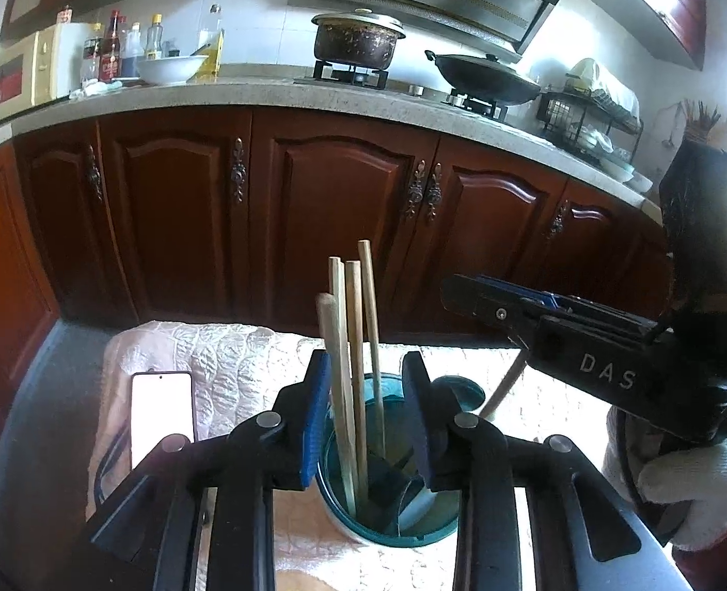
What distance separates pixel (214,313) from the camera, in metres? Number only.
0.86

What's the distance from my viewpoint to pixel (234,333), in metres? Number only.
0.32

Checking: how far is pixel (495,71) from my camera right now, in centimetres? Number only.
64

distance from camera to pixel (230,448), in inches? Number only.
3

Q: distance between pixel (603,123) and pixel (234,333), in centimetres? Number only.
171

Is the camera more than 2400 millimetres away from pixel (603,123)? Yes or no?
no

